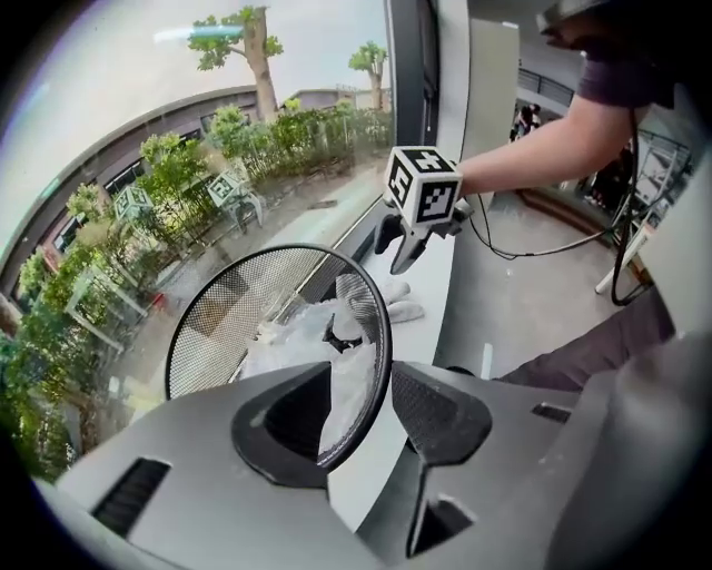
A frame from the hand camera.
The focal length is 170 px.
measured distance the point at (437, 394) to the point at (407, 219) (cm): 18.5
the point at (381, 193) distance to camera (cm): 68.1
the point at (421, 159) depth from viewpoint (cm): 15.7
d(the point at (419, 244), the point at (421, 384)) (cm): 20.4
